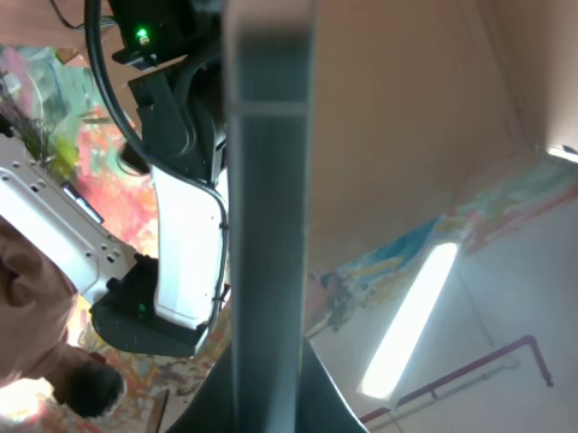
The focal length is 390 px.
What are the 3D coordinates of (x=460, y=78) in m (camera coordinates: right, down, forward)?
(0.382, -0.308, 0.881)

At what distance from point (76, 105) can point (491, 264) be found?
113.37 inches

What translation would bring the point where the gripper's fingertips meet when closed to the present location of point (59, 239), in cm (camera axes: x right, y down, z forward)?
(-22.7, -1.0, 28.9)

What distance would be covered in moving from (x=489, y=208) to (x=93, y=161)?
8.695 ft

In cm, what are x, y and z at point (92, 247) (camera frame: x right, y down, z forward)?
(-20.5, 3.2, 39.9)

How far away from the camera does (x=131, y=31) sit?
24.5 centimetres

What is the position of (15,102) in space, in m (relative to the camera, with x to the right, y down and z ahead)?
(-1.680, -0.698, 2.315)

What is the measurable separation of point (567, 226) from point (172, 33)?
299.9 centimetres

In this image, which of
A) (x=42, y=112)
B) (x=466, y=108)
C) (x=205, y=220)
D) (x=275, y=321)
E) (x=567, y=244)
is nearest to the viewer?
(x=275, y=321)

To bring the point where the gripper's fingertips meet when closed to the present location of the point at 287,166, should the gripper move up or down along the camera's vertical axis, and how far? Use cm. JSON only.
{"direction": "up", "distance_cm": 4.0}

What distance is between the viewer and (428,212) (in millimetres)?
1006

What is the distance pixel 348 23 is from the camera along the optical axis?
82.7cm

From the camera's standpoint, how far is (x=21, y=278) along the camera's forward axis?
0.40 metres

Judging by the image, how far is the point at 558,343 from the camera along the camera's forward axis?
2237mm

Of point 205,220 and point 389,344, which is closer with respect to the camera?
point 205,220

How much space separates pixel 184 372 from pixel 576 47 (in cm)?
288.4

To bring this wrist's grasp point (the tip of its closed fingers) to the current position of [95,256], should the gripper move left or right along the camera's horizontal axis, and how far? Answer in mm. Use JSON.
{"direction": "left", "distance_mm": 196}

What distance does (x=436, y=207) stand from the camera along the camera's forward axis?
1001 mm

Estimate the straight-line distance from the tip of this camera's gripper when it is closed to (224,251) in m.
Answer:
0.26

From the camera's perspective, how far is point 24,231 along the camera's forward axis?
0.38 m

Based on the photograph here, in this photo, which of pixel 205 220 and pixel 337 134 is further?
pixel 337 134

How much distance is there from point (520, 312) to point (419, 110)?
2.05 m

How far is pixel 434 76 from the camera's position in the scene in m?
0.88

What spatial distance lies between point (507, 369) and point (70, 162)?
2.95 metres

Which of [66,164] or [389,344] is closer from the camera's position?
[389,344]

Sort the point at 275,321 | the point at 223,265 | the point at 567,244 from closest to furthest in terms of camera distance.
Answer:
the point at 275,321 < the point at 223,265 < the point at 567,244

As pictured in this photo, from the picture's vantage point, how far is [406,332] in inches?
82.23
